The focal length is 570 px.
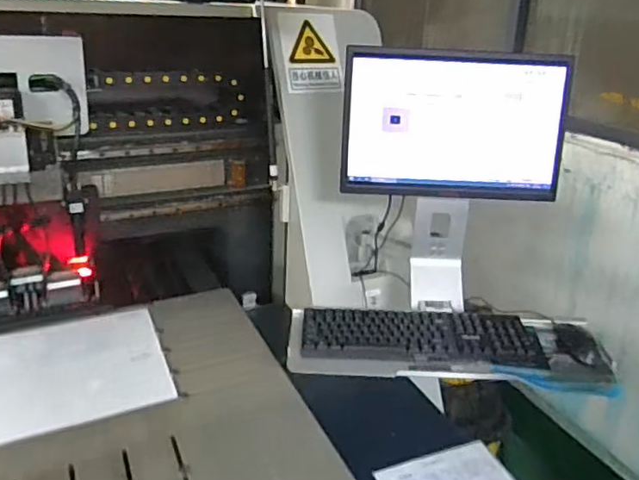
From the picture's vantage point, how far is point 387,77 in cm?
105.6

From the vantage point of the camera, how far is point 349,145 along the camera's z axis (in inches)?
43.88

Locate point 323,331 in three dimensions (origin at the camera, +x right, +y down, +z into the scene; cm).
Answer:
(0.9, 16.7, 109.8)

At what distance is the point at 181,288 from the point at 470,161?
39.77 inches

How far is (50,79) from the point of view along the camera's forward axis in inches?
51.21

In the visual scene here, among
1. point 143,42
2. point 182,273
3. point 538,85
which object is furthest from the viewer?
point 182,273

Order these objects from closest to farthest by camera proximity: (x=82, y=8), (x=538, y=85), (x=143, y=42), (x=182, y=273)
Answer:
1. (x=538, y=85)
2. (x=82, y=8)
3. (x=143, y=42)
4. (x=182, y=273)

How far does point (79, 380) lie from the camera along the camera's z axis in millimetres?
1165

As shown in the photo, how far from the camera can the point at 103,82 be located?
56.29 inches

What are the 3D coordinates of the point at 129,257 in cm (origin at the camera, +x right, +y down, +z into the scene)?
(-55.9, 4.4, 172.3)

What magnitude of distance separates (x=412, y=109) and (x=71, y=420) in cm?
84.6

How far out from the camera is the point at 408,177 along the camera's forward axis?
1127 mm

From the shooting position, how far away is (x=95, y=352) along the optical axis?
4.084 ft

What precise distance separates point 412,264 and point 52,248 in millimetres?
817

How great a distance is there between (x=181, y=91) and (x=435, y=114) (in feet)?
2.496

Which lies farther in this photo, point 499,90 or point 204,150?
point 204,150

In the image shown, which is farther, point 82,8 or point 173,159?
point 173,159

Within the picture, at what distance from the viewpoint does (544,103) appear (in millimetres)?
1063

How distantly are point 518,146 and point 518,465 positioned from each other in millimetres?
1489

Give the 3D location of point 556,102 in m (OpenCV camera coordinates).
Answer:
(0.455, -0.265, 1.055)

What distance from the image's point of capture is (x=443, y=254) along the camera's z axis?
124.2 centimetres

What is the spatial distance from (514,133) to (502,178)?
0.095 meters
